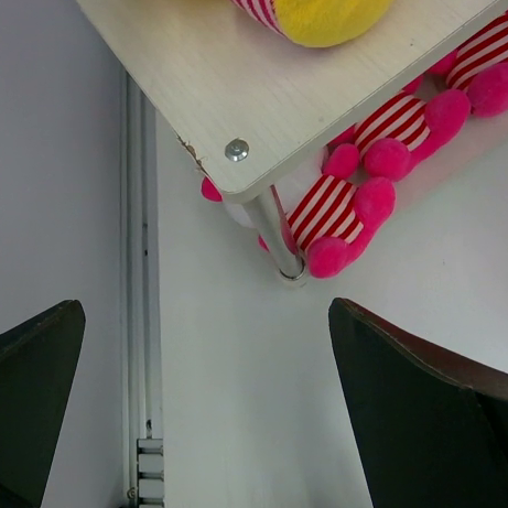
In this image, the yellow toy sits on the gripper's right.
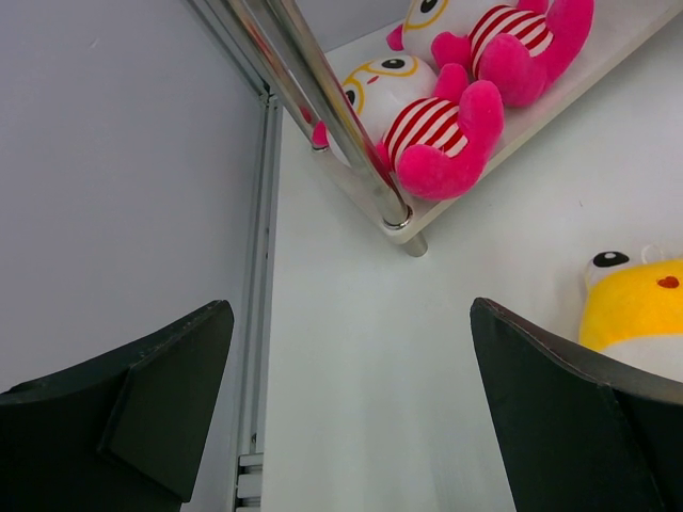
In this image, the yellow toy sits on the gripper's right.
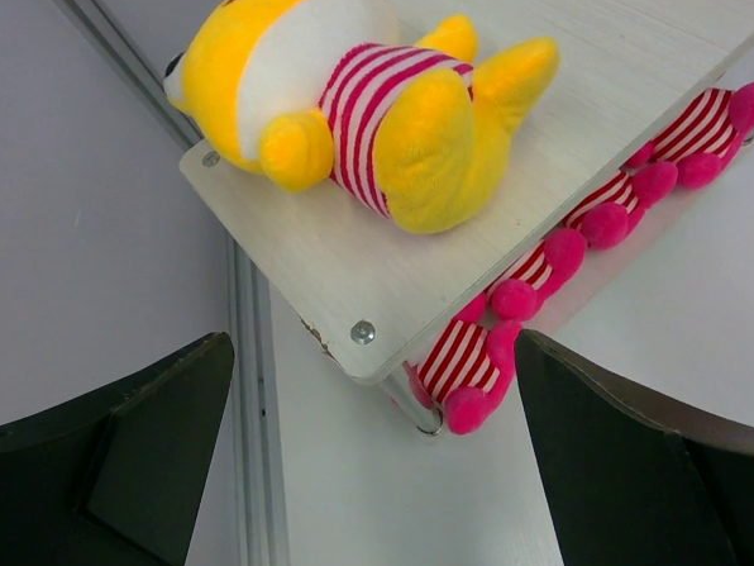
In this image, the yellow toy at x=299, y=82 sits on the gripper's left.
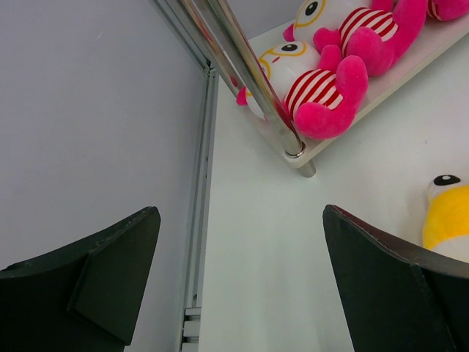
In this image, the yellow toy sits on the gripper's right.
